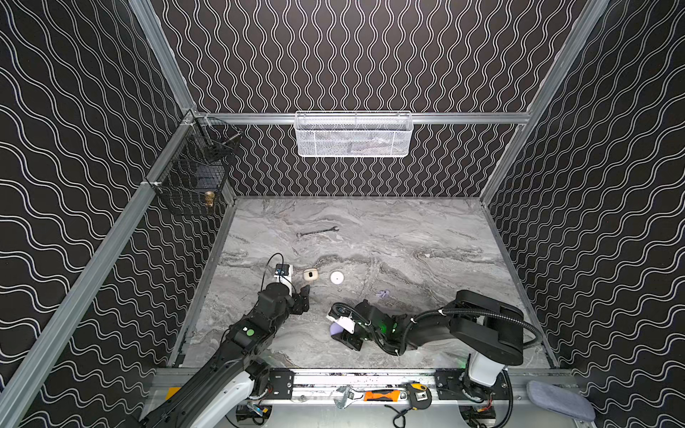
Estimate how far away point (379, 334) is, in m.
0.675
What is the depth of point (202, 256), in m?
1.035
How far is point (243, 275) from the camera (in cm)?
98.6
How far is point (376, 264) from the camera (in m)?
1.013
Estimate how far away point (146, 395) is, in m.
0.745
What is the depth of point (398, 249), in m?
1.060
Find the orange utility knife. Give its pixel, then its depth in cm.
(395, 395), 73.5 cm
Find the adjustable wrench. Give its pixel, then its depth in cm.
(341, 396), 73.8 cm
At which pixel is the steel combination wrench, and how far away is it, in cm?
(333, 227), 111.8 cm
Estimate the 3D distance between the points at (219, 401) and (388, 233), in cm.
78.9
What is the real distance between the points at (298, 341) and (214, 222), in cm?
62.8
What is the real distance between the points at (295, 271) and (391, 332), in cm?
45.0
